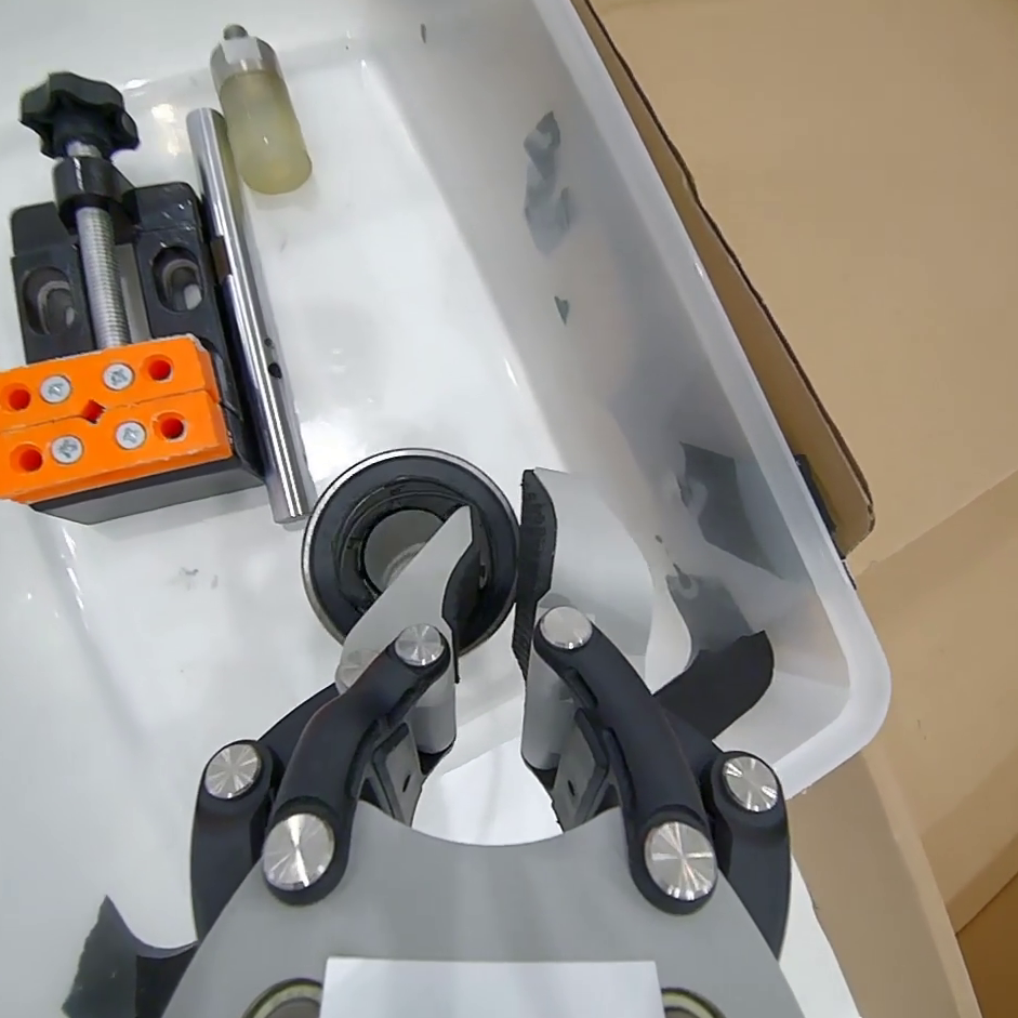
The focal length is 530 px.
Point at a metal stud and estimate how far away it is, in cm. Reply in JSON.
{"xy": [261, 135], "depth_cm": 18.1}
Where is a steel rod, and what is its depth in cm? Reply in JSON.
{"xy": [243, 313], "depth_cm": 17.9}
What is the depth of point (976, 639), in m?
0.24
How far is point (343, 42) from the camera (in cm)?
20.4
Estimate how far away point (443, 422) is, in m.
0.20
